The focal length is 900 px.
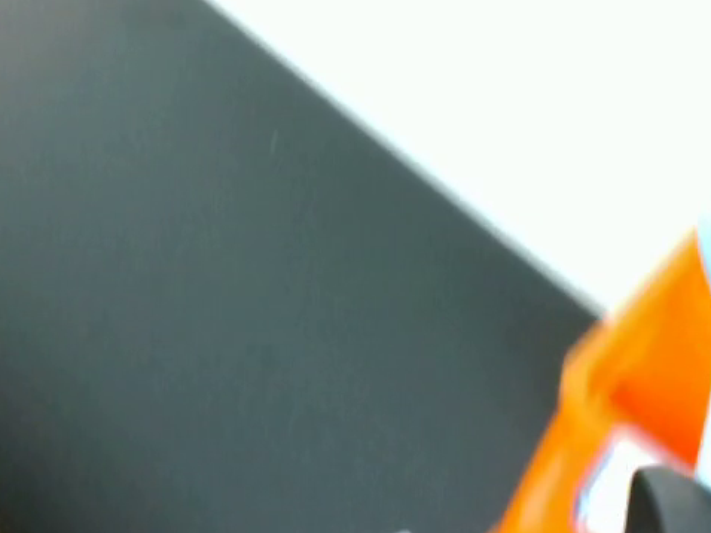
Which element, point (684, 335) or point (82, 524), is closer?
point (684, 335)

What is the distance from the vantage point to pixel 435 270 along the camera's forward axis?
0.40m

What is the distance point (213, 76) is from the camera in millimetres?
458

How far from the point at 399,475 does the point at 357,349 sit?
57 millimetres

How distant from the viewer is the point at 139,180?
407mm

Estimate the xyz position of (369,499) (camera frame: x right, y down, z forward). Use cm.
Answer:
(0.5, 8.4, 32.5)

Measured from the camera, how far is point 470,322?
1.247 ft

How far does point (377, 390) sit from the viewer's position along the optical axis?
35.4cm

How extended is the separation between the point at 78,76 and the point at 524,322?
0.799ft

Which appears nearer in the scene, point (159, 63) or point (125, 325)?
point (125, 325)

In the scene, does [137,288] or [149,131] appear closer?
[137,288]

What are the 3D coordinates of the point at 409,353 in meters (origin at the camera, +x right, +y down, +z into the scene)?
(0.022, 0.036, 0.366)

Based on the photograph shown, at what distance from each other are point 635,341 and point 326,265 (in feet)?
0.54

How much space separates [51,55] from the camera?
45.2 centimetres

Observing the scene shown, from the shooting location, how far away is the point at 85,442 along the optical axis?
325 mm

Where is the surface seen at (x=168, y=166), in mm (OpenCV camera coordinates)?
(-85, -46, 415)

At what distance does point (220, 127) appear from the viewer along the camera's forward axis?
1.429 feet

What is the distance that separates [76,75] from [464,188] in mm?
195

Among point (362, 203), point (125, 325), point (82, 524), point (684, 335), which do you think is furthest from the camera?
point (362, 203)

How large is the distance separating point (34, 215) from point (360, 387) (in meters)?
0.16

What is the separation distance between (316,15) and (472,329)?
203 mm

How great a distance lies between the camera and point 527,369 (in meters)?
0.37

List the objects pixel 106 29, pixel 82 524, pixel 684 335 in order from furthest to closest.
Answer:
pixel 106 29 → pixel 82 524 → pixel 684 335
